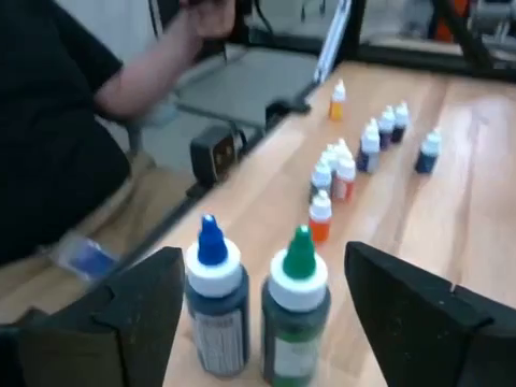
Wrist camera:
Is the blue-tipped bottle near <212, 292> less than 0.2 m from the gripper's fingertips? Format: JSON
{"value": true}

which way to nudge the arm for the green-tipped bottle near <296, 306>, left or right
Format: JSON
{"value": "right"}

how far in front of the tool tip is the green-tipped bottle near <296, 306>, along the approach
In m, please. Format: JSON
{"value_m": 0.036}

